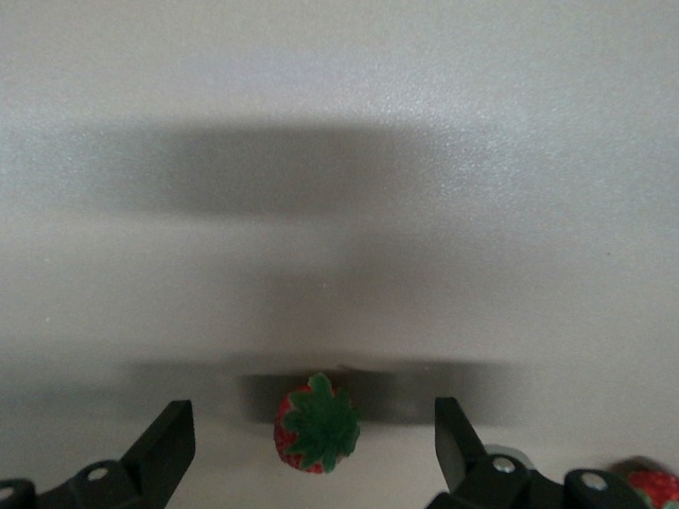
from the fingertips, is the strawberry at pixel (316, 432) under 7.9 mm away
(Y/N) N
